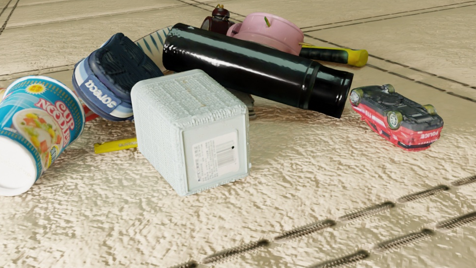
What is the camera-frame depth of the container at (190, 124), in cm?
45.7
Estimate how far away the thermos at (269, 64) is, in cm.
60.1
